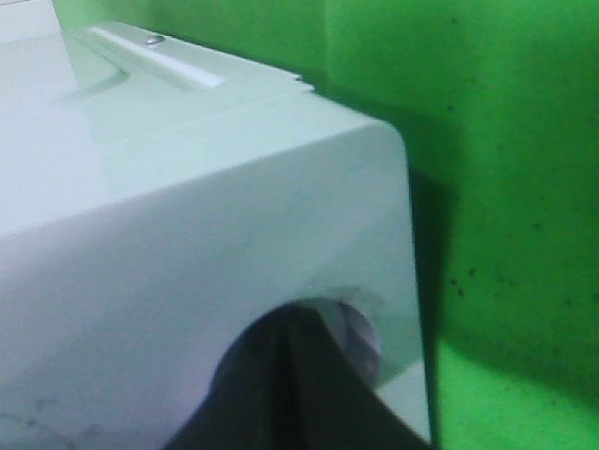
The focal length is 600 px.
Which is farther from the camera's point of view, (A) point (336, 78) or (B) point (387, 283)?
(A) point (336, 78)

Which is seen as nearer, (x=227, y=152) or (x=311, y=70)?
(x=227, y=152)

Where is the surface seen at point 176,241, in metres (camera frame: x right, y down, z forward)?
(-0.019, 0.003, 0.093)

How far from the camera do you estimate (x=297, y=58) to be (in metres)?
0.16

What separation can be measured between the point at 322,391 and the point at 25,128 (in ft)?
0.29

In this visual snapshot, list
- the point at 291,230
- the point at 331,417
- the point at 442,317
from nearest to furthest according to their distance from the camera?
the point at 331,417
the point at 291,230
the point at 442,317

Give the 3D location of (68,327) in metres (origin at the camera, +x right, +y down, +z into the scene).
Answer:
(-0.034, 0.015, 0.089)

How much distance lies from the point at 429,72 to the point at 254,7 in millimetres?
83

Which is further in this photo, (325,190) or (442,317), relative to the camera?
(442,317)

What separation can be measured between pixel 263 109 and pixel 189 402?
0.208 feet

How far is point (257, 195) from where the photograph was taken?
0.319ft

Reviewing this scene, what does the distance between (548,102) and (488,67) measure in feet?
0.04

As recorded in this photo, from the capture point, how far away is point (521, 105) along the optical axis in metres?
0.09

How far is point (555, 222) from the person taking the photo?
9.5 centimetres

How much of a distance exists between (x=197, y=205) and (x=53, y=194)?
0.02 meters

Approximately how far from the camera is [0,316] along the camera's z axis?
0.277 ft

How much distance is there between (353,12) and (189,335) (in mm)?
77

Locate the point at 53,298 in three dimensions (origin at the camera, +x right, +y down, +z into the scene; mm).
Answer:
(-36, 11, 87)

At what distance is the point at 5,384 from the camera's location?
0.284ft

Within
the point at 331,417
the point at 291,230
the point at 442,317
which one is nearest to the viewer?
the point at 331,417

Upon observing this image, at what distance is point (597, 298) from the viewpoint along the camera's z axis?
0.306 feet

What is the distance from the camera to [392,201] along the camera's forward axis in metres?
0.11

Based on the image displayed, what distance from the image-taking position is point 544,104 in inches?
3.56
